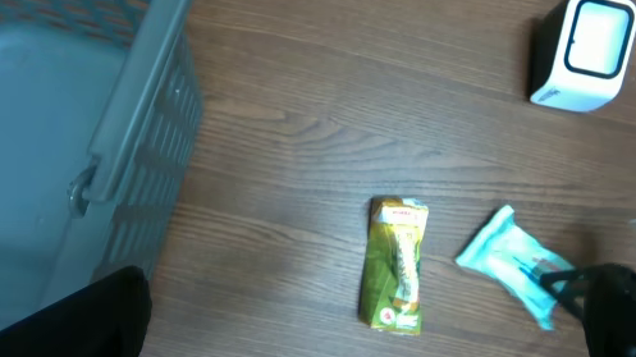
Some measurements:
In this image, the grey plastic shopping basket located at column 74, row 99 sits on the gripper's left.
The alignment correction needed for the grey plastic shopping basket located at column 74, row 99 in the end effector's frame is 11.5 inches to the left and 2.9 inches down.
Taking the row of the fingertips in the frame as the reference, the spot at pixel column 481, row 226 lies above it.
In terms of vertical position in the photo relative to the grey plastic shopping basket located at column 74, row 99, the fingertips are further down.
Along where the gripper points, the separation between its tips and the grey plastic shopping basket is 12.9 inches.
